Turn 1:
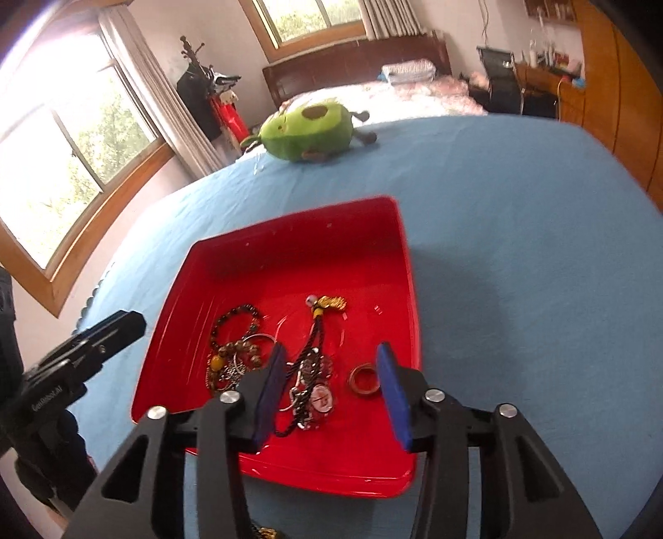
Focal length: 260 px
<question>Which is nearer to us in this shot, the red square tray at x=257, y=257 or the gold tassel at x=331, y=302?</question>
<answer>the gold tassel</answer>
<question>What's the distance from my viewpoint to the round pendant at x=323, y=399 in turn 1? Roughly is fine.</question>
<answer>0.18 meters</answer>
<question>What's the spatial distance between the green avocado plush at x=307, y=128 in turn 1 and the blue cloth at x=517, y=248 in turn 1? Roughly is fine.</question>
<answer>0.38 meters</answer>
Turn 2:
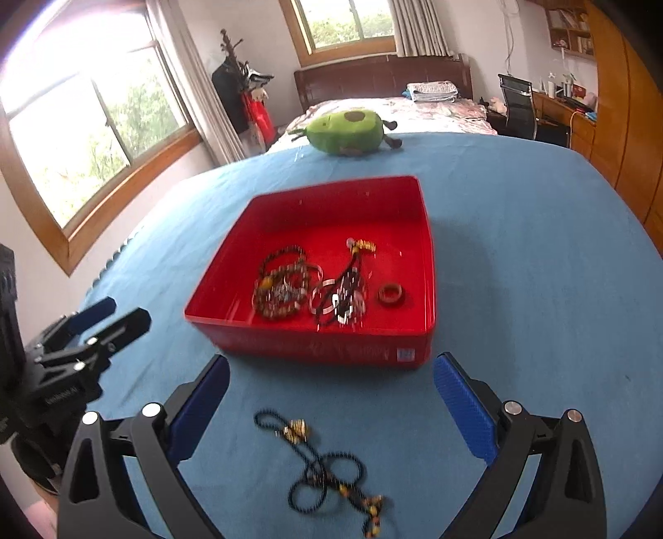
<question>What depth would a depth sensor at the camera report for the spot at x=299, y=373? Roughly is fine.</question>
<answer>0.25 meters</answer>
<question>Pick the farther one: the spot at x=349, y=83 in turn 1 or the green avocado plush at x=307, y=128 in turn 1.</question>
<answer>the spot at x=349, y=83 in turn 1</answer>
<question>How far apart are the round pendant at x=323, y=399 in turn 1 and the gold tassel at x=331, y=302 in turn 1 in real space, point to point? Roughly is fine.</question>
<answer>0.09 meters</answer>
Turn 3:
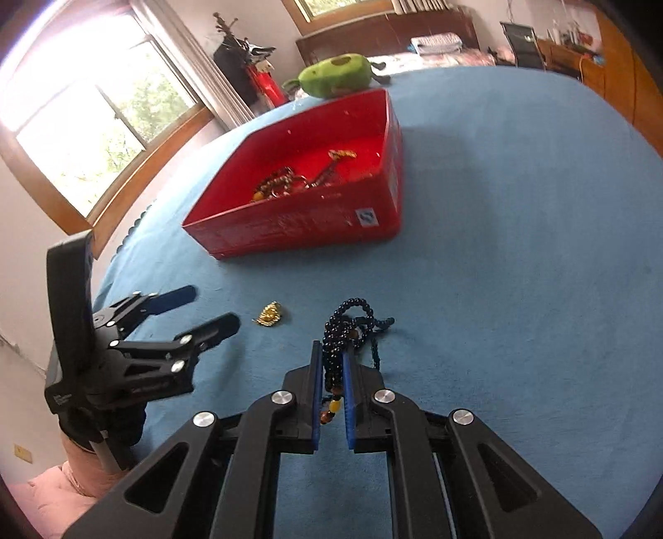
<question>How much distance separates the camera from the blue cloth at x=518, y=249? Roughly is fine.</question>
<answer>0.16 meters</answer>
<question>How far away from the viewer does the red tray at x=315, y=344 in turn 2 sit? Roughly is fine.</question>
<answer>0.21 meters</answer>
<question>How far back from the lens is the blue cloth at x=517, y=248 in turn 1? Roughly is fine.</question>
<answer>0.21 meters</answer>
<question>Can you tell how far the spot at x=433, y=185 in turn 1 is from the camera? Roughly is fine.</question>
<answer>0.31 meters</answer>
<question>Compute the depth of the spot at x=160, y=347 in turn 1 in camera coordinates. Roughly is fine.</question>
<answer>0.22 meters</answer>
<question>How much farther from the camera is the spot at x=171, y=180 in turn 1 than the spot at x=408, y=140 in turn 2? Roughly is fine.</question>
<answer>1.01 meters</answer>
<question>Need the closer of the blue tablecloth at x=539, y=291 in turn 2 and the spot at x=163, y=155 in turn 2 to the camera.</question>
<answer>the blue tablecloth at x=539, y=291 in turn 2</answer>
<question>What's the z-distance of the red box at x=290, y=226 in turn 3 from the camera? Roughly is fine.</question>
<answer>0.23 meters</answer>
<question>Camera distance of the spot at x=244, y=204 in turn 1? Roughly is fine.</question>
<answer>0.44 meters</answer>
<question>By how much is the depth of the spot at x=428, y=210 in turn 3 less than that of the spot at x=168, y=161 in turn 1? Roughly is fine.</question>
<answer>1.28 meters</answer>
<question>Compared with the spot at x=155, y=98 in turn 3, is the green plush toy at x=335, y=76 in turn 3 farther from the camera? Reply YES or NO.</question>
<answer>NO</answer>
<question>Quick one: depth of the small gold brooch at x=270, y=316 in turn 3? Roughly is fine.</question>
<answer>0.23 meters</answer>
